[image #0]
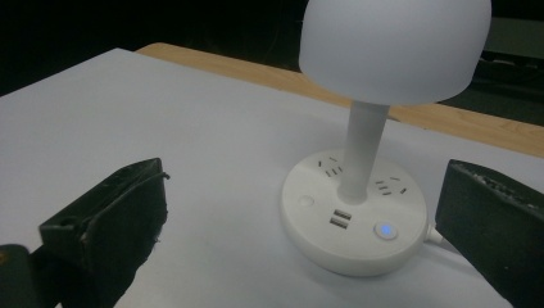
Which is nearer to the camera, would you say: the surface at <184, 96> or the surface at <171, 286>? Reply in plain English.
Depth-wise, of the surface at <184, 96> and the surface at <171, 286>, the nearer is the surface at <171, 286>.
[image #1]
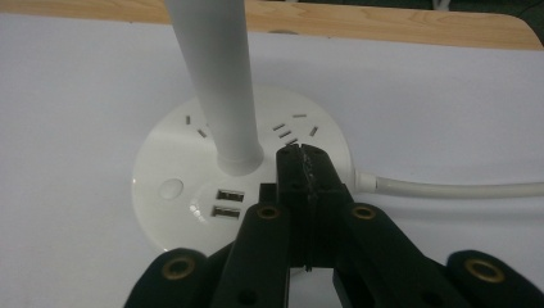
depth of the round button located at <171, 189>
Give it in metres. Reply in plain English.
The camera is separated from the round button located at <171, 189> by 0.139 m.
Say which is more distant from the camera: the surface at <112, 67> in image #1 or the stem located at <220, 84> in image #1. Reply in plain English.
Between the surface at <112, 67> in image #1 and the stem located at <220, 84> in image #1, the more distant from the lens is the surface at <112, 67> in image #1.
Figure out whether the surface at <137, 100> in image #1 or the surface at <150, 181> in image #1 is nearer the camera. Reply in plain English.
Looking at the surface at <150, 181> in image #1 and the surface at <137, 100> in image #1, what sits nearer the lens is the surface at <150, 181> in image #1.
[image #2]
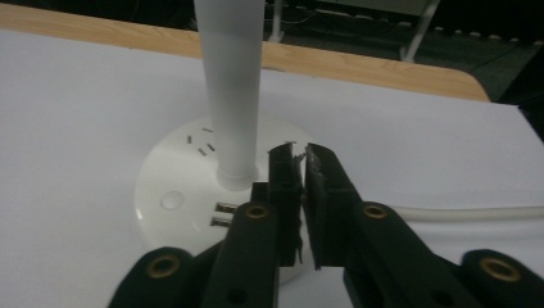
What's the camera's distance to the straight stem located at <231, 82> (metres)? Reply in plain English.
The camera is separated from the straight stem located at <231, 82> by 0.107 m.
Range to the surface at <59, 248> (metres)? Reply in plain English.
In this image, the depth of the surface at <59, 248> is roughly 0.158 m.
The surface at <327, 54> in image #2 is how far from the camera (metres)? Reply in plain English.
Seen from the camera, the surface at <327, 54> in image #2 lies at a depth of 0.366 m.
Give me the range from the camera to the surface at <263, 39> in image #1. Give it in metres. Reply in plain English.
The depth of the surface at <263, 39> in image #1 is 0.261 m.
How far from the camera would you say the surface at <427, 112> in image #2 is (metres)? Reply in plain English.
The depth of the surface at <427, 112> in image #2 is 0.263 m.
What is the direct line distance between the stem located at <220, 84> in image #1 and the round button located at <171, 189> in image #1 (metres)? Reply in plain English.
The actual distance between the stem located at <220, 84> in image #1 and the round button located at <171, 189> in image #1 is close to 0.067 m.
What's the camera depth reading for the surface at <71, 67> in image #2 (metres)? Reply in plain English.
The distance between the lens and the surface at <71, 67> in image #2 is 0.275 m.
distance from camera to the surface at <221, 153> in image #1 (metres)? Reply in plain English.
From the look of it, the surface at <221, 153> in image #1 is 0.135 m from the camera.
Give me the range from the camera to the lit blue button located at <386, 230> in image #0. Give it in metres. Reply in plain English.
The estimated depth of the lit blue button located at <386, 230> in image #0 from the camera is 0.202 m.
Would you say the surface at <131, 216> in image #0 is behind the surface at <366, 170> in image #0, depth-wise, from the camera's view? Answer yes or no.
No
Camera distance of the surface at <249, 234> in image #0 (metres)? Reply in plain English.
Looking through the camera, the surface at <249, 234> in image #0 is about 0.241 m away.
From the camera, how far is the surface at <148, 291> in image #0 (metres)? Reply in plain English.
From the look of it, the surface at <148, 291> in image #0 is 0.209 m from the camera.
